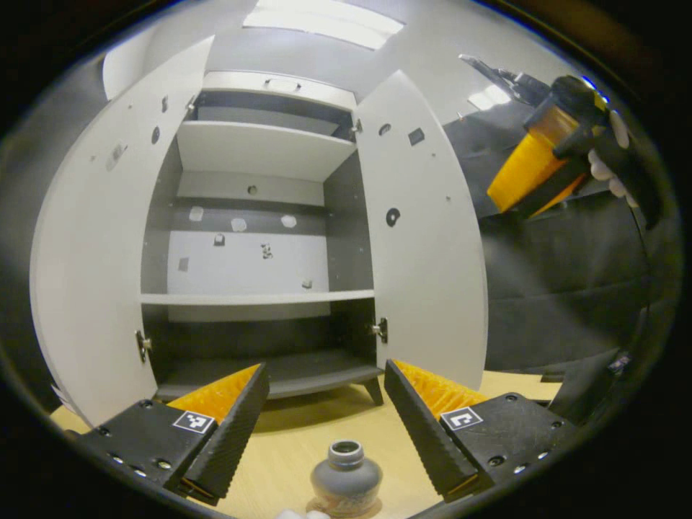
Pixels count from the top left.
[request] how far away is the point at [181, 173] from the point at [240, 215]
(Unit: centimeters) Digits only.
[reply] 25.2
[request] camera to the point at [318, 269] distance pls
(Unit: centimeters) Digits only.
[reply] 71.6
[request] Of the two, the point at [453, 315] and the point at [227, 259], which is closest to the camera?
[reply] point at [453, 315]
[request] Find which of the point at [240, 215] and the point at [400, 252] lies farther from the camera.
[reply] point at [240, 215]
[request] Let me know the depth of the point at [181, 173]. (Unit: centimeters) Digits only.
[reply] 51.2
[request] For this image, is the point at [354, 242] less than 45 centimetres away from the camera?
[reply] No
